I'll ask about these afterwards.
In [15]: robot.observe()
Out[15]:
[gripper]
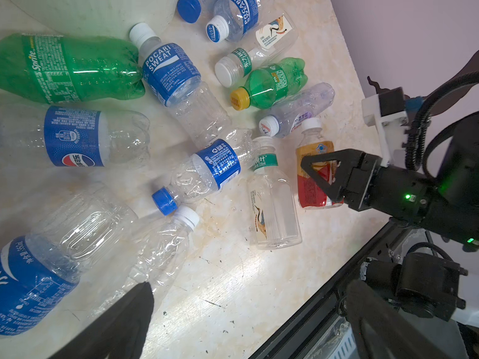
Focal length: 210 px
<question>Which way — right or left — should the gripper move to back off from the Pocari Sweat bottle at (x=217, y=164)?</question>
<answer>right</answer>
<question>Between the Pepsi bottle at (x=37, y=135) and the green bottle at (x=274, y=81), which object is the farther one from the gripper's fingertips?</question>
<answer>green bottle</answer>
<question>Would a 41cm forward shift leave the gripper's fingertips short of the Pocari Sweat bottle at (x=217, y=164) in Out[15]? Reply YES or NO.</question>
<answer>NO.</answer>
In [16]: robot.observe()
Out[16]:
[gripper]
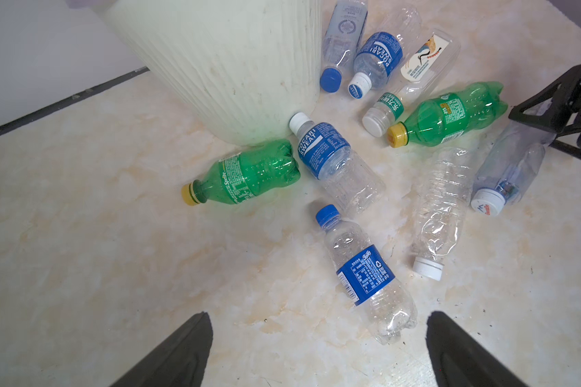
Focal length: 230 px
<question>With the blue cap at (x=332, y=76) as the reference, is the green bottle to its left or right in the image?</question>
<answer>right</answer>
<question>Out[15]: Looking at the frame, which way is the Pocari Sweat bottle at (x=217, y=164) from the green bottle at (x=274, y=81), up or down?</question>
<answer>down</answer>
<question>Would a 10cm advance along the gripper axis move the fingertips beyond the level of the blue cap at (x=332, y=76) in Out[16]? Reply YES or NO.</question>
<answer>NO.</answer>
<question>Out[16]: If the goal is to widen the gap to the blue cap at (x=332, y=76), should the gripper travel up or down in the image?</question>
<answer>down</answer>
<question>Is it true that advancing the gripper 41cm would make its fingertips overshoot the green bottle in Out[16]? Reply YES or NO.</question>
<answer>YES.</answer>
